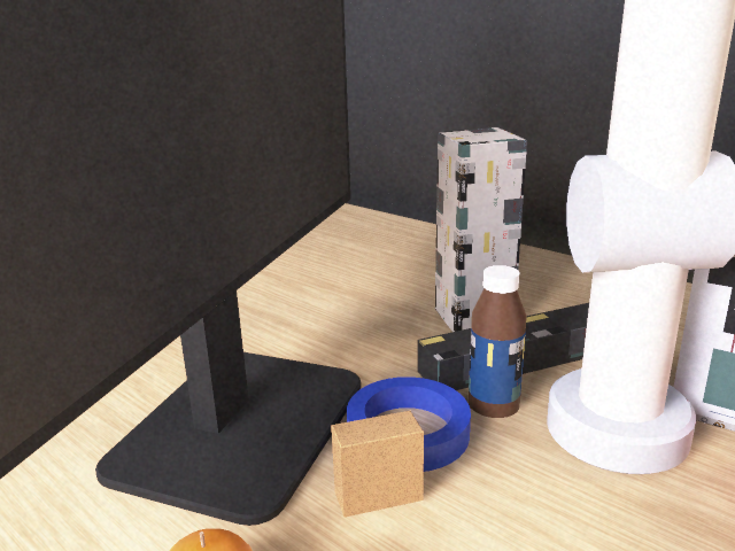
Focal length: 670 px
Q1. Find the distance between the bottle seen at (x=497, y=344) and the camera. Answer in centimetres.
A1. 58.3 cm

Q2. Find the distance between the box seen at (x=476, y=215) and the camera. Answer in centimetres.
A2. 70.3 cm

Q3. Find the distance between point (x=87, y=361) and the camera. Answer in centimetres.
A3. 39.9 cm

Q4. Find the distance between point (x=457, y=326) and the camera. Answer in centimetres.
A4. 75.0 cm

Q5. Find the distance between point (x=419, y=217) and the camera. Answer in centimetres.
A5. 121.5 cm

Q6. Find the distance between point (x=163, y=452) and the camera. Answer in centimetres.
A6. 55.7 cm

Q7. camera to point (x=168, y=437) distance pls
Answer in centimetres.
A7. 57.6 cm

